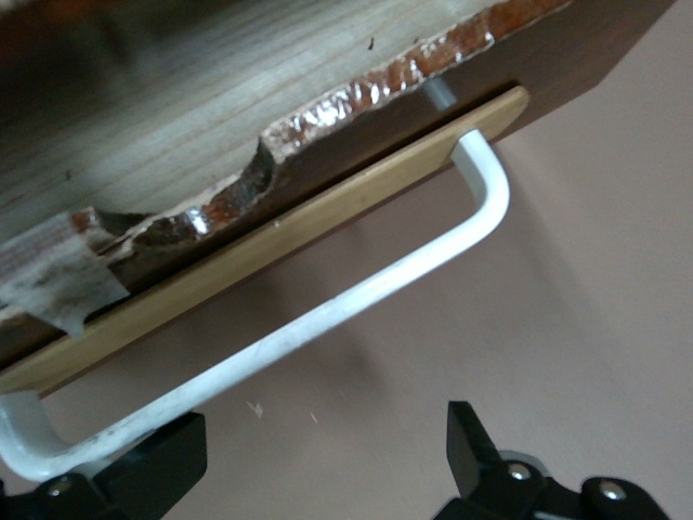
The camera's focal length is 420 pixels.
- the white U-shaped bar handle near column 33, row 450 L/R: Left.
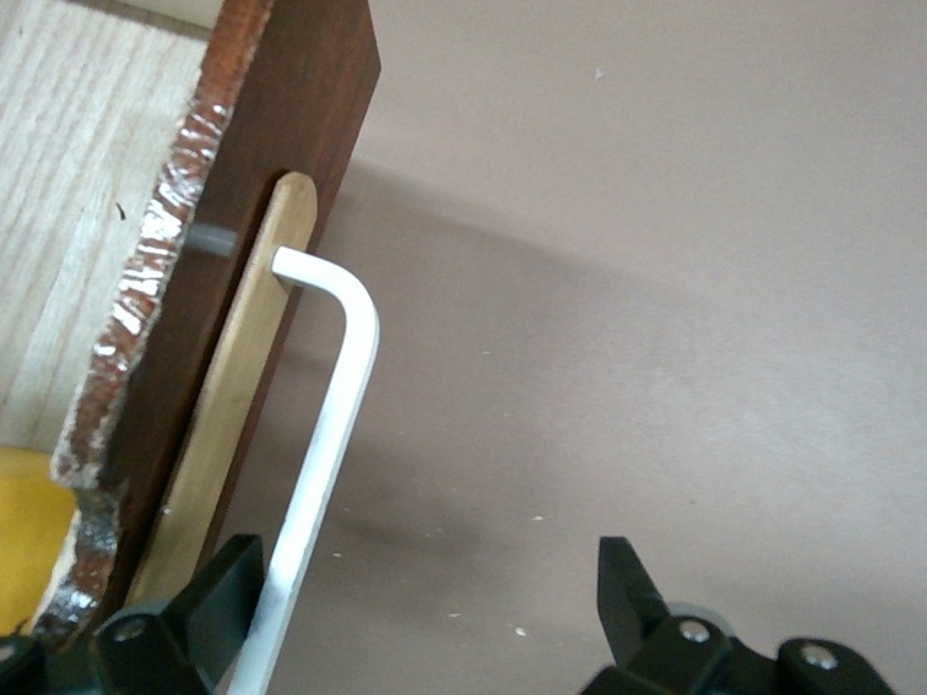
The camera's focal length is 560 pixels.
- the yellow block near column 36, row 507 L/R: Left.
